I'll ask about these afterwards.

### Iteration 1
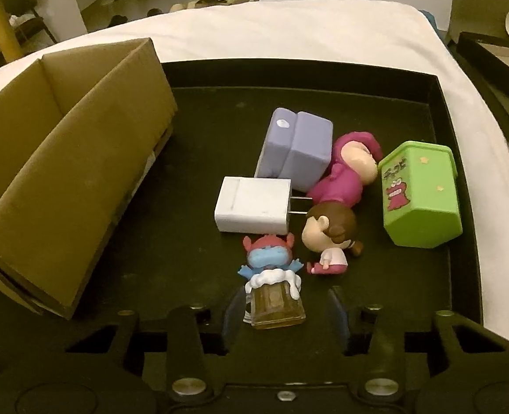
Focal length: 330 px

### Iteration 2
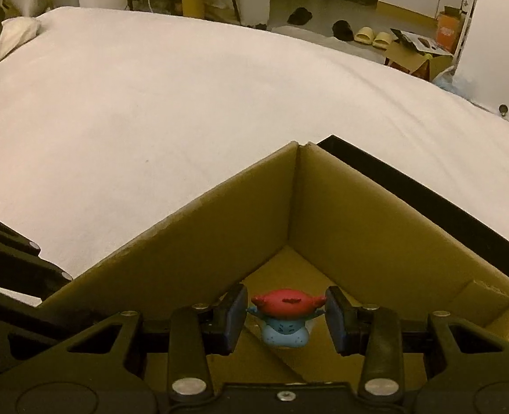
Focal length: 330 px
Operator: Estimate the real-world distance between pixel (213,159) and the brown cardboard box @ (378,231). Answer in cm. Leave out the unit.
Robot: 21.1
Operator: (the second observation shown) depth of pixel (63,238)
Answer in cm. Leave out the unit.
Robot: 27.2
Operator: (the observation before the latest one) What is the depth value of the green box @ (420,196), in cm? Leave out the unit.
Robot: 16.0
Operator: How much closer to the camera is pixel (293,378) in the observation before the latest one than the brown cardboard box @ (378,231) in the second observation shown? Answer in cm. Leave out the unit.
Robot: 2.4
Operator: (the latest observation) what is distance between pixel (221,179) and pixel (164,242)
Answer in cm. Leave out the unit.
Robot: 16.8
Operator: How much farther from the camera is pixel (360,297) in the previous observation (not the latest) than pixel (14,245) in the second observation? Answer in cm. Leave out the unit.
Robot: 4.1
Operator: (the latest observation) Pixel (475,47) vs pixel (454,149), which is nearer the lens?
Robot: pixel (454,149)
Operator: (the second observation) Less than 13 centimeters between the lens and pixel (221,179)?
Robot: no
